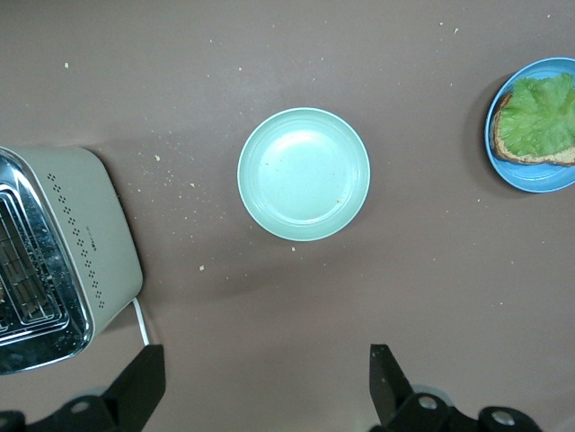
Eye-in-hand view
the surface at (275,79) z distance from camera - 51.3 centimetres
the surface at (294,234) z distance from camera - 54.5 centimetres
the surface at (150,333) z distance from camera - 58.2 centimetres
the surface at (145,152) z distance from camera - 52.4 centimetres
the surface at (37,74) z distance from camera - 49.5 centimetres
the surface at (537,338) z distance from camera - 62.1 centimetres
